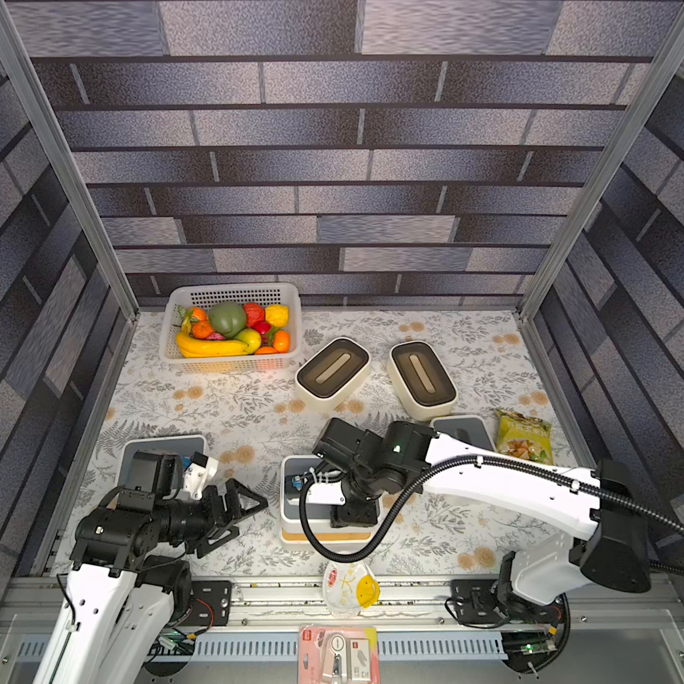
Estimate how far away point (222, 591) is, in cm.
76.5
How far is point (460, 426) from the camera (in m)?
0.92
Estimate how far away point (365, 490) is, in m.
0.60
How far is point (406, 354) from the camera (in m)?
1.06
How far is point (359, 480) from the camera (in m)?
0.60
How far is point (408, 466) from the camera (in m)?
0.50
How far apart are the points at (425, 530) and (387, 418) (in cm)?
26.5
